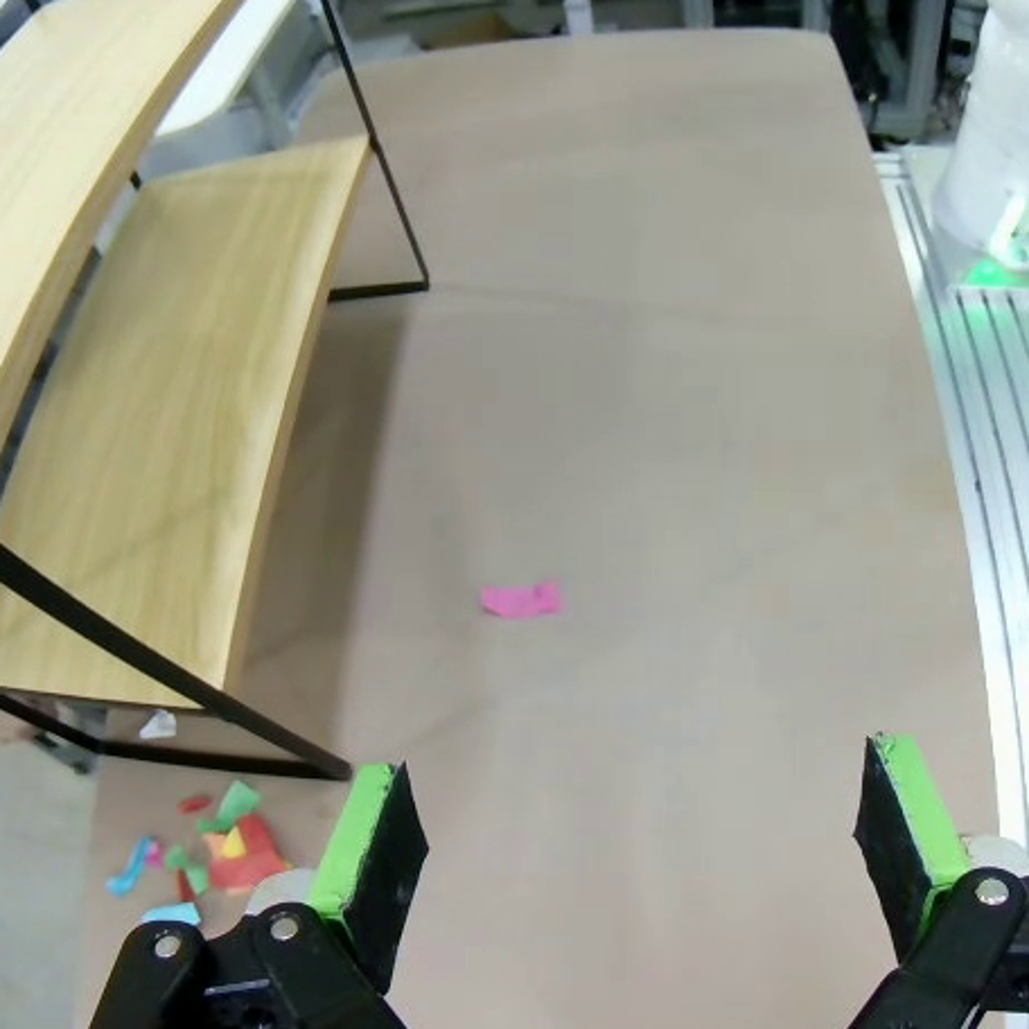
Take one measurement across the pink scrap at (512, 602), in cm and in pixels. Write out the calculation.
Physical span ≈ 5.1 cm
Opposite edges: (481, 605), (560, 599)
Apparent span = √((560 - 481)² + (605 - 599)²) = 79 px
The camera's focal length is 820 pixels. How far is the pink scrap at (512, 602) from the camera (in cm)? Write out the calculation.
Distance from the camera = focal length · physical span / apparent span = 820 · 5.1 / 79 = 52.9 cm
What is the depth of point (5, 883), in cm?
130.2
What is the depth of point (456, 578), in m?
0.535
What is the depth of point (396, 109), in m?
0.803
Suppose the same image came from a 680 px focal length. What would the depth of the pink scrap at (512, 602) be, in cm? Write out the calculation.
Distance from the camera = focal length · physical span / apparent span = 680 · 5.1 / 79 = 43.9 cm
